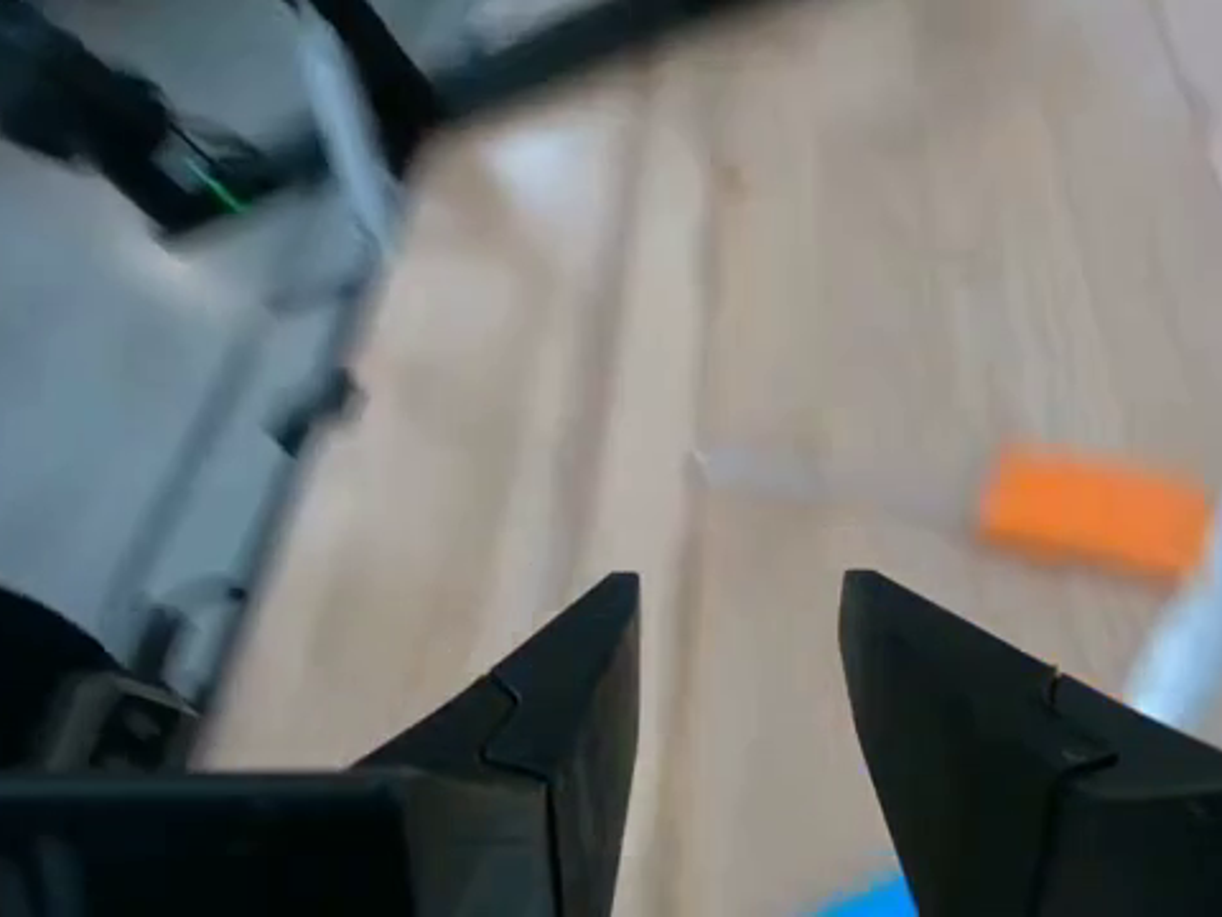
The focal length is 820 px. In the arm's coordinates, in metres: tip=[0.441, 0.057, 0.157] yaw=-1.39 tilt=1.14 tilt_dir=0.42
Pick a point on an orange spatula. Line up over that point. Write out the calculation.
Orange spatula: at (1093, 510)
Where the gripper would land: (968, 883)
Offset right in the image ≈ 0.060 m
Offset up in the image ≈ 0.089 m
Image right, in the arm's axes = (cos(yaw), sin(yaw)) = (cos(-1.39), sin(-1.39)) = (0.180, -0.984)
Image up, in the arm's axes = (-sin(yaw), cos(yaw)) = (0.984, 0.180)
Move = offset right × image right + offset up × image up = 0.060 × (0.180, -0.984) + 0.089 × (0.984, 0.180) = (0.098, -0.043) m
Target = tip + move = (0.441, 0.057) + (0.098, -0.043) = (0.539, 0.014) m
Distance to move = √(0.098² + (-0.043)²) = 0.107 m
Lined up already (within 0.02 m)? 0.107 ≥ 0.02, so no
